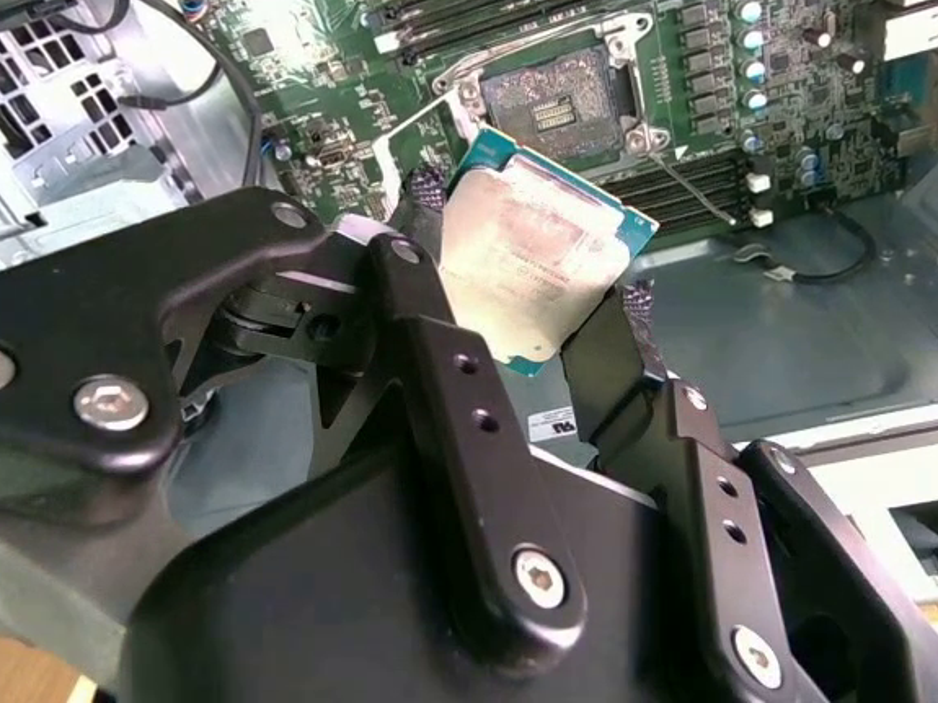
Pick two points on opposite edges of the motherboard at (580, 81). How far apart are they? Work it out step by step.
Physical size: about 30.7 cm
Edge pixels: (252, 81), (925, 81)
Size in pixels = 925 - 252 = 673 px
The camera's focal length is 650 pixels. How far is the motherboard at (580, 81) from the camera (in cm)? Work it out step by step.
Distance from the camera = focal length * physical size / size in pixels = 650 * 30.7 / 673 = 29.7 cm
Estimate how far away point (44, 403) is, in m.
0.060
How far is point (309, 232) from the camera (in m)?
0.105
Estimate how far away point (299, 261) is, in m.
0.102
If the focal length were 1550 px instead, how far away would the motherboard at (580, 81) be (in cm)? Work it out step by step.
Distance from the camera = focal length * physical size / size in pixels = 1550 * 30.7 / 673 = 70.7 cm
